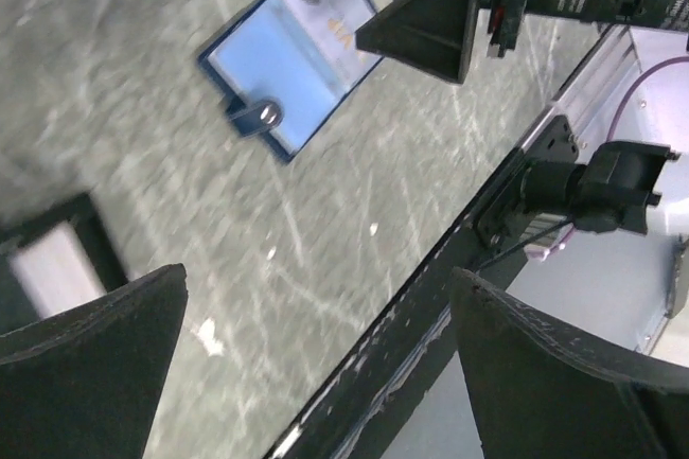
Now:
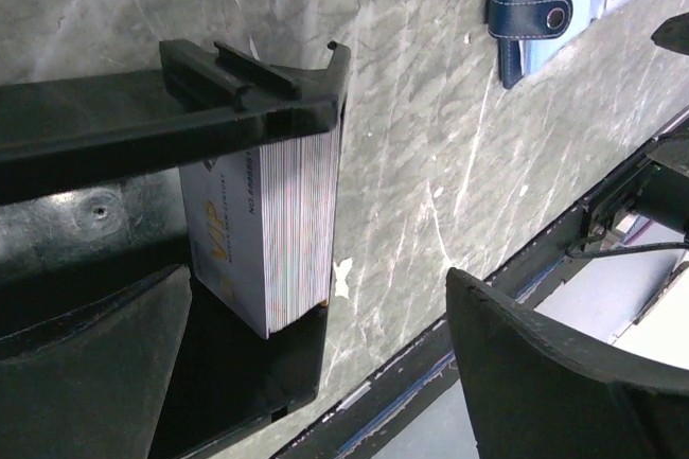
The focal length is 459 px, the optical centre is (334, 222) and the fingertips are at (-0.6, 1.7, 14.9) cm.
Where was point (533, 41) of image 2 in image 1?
[275, 129]
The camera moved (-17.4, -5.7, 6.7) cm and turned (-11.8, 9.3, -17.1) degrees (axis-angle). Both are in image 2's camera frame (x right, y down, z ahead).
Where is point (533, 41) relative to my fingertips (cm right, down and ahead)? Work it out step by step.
Same point in image 1: (275, 129)
Lens distortion: small
Corrected for the turn = (275, 129) rotated by (11.8, -9.3, 17.1) degrees = (239, -6)
Disparity in x = 239 - 533 = -294 px
Pixels from centre = 239 - 334 = -95 px
Depth = (focal length × move right - pixels from centre × move ahead) / disparity = (459 × (-17.4) - (-95) × 6.7) / (-294) = (-7986.6 - (-636.5)) / (-294) = -7350.1 / (-294) = 25.0 cm
Right of the camera = (x - centre x) × depth / focal length = (533 - 334) × 25.0 / 459 = 10.8 cm
Down from the camera = (y - centre y) × depth / focal length = (41 - 222) × 25.0 / 459 = -9.9 cm
Offset = (right, down, depth) - fingertips = (10.8, -9.9, 25.0) - (-0.6, 1.7, 14.9) = (11.4, -11.6, 10.1) cm
Is that point where the fingertips would close? no
